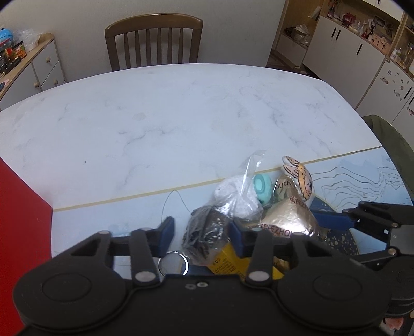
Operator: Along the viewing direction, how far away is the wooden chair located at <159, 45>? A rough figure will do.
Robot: 77 centimeters
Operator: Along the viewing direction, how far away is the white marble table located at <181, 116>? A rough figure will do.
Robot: 28 centimeters
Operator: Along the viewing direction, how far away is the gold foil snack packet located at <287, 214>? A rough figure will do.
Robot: 16 centimeters
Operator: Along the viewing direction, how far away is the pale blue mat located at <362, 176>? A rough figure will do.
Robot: 27 centimeters
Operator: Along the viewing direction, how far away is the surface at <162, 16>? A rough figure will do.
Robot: 62 centimeters
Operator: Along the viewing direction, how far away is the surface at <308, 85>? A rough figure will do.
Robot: 41 centimeters
